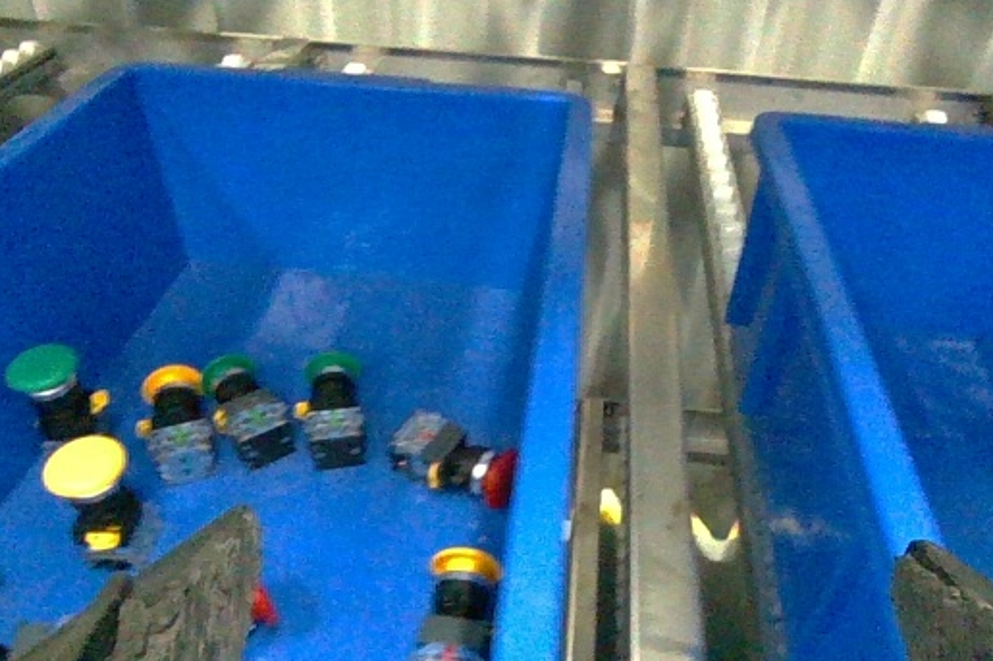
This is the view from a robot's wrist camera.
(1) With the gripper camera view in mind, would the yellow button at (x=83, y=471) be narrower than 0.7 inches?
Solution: no
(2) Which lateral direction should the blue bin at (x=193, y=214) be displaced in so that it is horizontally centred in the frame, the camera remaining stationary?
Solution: right
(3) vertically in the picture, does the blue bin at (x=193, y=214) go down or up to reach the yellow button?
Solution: down
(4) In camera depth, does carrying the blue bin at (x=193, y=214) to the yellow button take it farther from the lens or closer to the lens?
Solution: closer
